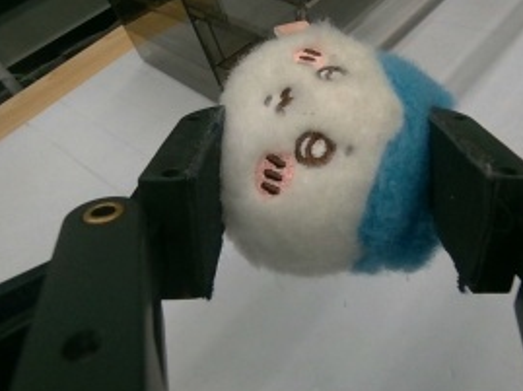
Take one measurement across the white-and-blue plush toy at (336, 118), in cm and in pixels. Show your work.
Actual span: about 6.3 cm
Edge pixels: (336, 30), (336, 271)
Span in the image = 271 - 30 = 241 px
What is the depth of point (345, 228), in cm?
9.7
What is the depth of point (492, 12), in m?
0.309
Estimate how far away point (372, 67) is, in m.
0.105
